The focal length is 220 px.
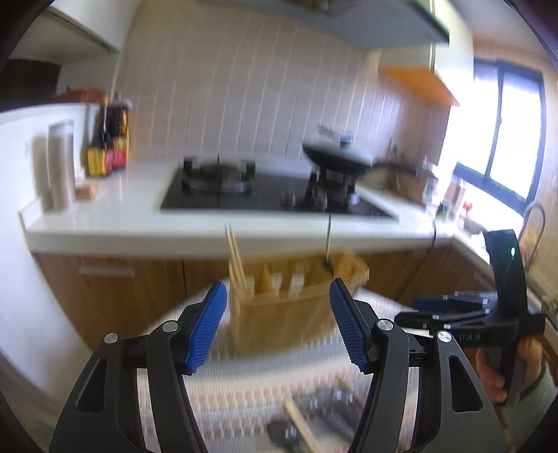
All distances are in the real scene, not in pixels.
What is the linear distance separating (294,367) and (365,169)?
1.983ft

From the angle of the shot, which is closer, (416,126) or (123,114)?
(123,114)

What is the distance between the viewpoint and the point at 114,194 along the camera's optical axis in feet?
1.385

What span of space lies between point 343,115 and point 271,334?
40.86 inches

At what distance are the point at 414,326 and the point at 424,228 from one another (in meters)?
0.668

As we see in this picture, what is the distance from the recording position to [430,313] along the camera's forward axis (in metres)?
0.163

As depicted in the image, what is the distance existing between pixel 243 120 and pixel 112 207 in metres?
0.648

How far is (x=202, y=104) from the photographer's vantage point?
720mm

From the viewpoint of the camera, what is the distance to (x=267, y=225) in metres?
0.435

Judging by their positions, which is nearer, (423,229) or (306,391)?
(306,391)

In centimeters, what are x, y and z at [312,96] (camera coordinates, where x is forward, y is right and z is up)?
(84.1, 15.4, 62.1)

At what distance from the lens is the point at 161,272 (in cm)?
37.8

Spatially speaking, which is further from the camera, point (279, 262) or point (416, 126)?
point (416, 126)

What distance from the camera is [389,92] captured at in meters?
0.923

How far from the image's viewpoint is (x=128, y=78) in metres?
0.535

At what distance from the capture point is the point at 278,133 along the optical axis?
35.08 inches

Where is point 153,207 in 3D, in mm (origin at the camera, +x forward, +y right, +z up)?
(407, -274, 52)

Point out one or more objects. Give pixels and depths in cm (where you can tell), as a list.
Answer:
- white counter (105,216): 33.0 cm
- wok (342,157): 62.1 cm
- black gas hob (265,195): 59.1 cm
- yellow slotted utensil basket (296,300): 23.4 cm
- window (502,129)
- steel flask (63,164)
